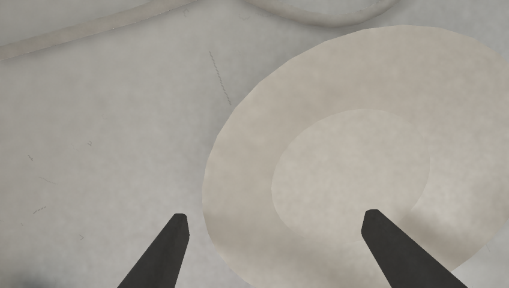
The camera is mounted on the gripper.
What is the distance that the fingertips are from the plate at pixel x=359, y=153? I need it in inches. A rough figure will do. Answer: 2 inches.
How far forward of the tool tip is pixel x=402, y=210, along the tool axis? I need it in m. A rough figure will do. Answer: 0.02 metres.
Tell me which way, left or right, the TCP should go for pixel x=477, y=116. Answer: Right.
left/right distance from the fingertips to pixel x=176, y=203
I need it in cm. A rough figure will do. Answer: 5 centimetres left.
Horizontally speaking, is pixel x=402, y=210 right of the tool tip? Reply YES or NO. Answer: YES.
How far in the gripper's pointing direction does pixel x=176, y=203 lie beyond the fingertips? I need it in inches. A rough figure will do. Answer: 1 inch.
